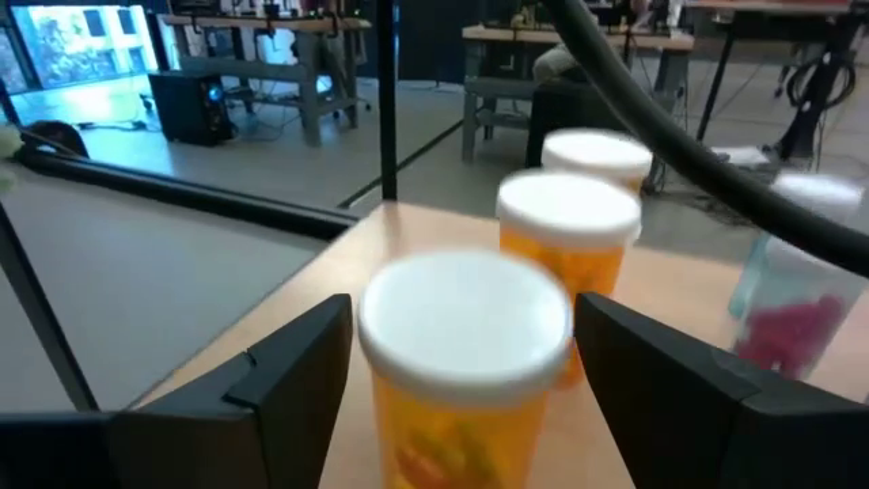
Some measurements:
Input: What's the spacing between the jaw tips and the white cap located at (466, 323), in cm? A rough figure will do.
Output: 2 cm.
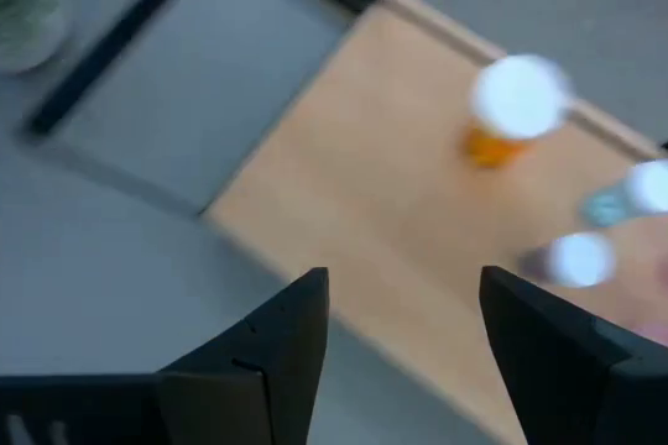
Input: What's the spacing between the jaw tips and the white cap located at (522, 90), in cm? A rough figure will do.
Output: 14 cm.
